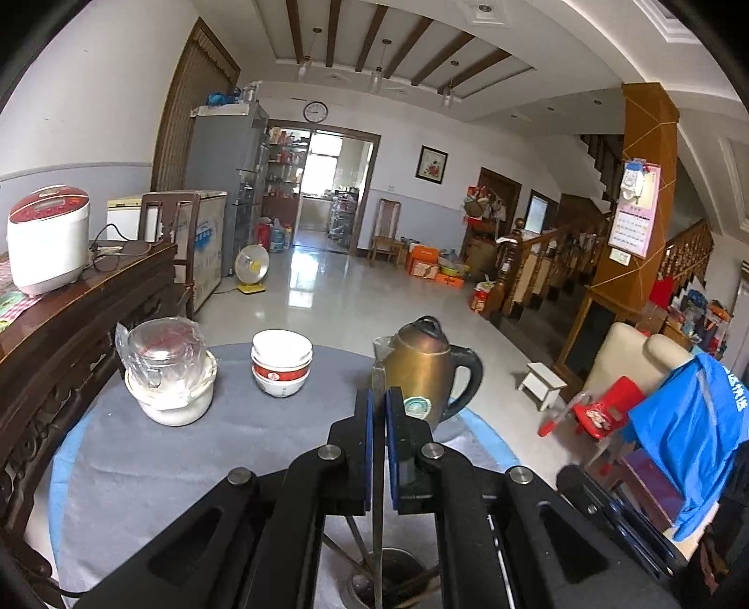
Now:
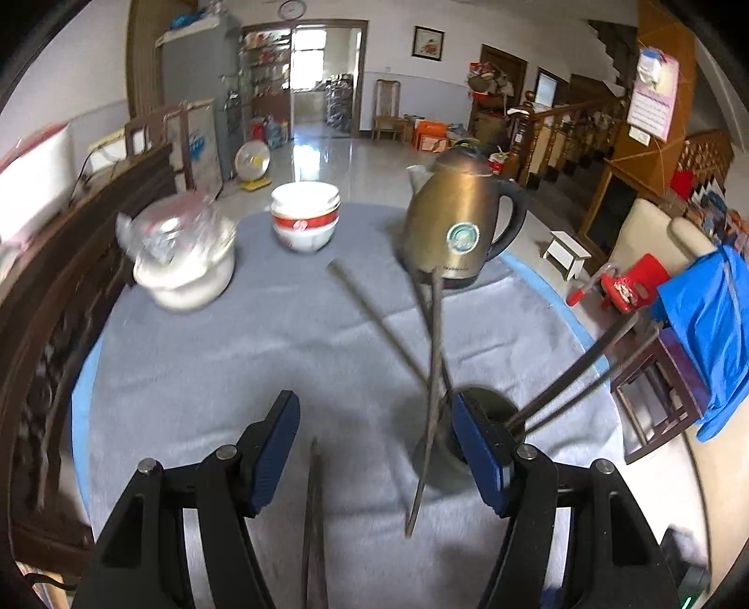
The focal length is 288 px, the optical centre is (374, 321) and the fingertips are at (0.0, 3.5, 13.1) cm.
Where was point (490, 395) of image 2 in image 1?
[405, 557]
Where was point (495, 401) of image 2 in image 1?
[406, 562]
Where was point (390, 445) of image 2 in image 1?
[326, 578]
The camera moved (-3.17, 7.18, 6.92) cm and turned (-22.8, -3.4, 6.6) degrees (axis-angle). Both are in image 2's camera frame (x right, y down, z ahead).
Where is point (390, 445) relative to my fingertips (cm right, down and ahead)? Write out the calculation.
Same point in image 1: (326, 578)
Lens distortion: too large to triangulate
Depth by eye ≈ 28.6 cm
Right of the camera ≈ 1.7 cm
Down from the camera ≈ 13.2 cm
From the fingertips = (right, down, depth) - fingertips = (1.7, 13.2, 28.6) - (0.0, 3.5, 13.1) = (1.7, 9.7, 15.5) cm
Between the fingers? no
